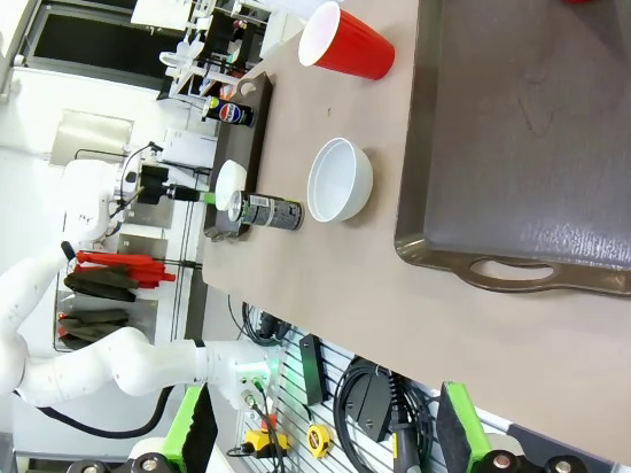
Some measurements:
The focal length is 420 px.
From this vantage point, how far off is the small white bowl at column 330, row 181? Tell me briefly.
=> Approximately 58.0 centimeters.
Ignore everything else; how wide is the can at column 259, row 210? Tell me briefly.
=> That'd be about 4.8 centimeters.
What's the overall length of the can at column 259, row 210? Tell me briefly.
=> About 12.0 centimeters, I think.
